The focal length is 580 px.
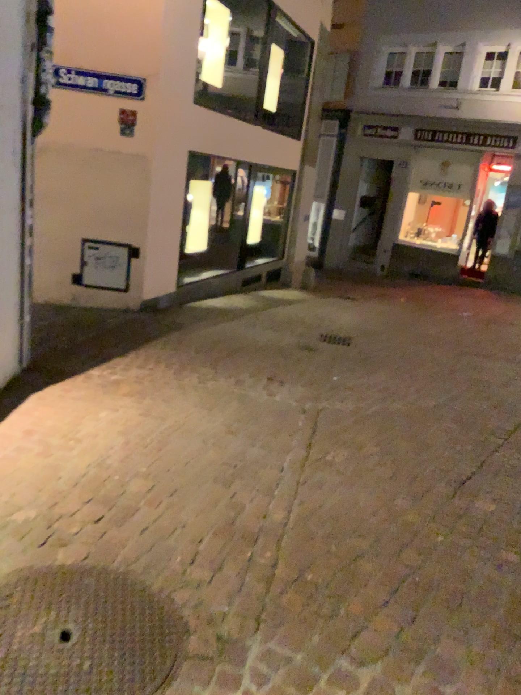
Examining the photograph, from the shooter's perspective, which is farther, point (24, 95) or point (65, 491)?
point (24, 95)

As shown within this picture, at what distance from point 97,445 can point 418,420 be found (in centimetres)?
222

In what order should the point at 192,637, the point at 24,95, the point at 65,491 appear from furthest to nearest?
1. the point at 24,95
2. the point at 65,491
3. the point at 192,637

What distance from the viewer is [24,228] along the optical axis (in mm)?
3795

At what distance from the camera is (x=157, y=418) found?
3.64m

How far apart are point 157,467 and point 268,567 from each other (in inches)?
37.2

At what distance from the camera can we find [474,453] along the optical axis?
3.55 m

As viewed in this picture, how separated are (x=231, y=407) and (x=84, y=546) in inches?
75.9

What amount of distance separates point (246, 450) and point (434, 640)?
1.63m

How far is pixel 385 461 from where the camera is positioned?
3.35 meters

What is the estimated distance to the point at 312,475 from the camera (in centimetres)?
310

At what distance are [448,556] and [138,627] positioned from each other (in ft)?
4.21

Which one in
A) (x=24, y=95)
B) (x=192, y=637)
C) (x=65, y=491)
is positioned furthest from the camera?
(x=24, y=95)

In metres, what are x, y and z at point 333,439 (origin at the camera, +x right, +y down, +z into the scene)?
(0.47, 0.63, 3.65)

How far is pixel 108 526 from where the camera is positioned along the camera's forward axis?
2.35m

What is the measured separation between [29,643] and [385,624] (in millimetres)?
1125

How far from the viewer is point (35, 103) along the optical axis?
3648 mm

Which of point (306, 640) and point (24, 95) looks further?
point (24, 95)

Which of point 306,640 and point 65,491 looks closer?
point 306,640

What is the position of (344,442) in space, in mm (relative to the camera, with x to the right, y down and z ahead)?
(531, 640, 3615)

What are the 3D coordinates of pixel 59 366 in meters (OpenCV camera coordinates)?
(-1.53, 0.20, 4.44)

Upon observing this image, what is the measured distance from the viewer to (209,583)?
2.09m

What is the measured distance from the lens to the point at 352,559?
2322 millimetres
